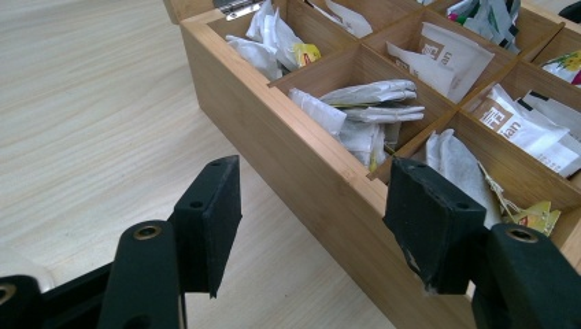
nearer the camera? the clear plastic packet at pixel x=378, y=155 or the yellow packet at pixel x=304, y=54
clear plastic packet
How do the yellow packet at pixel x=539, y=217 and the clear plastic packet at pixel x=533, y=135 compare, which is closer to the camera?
yellow packet
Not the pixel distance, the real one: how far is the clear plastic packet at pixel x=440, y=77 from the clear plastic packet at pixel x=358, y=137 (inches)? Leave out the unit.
3.2
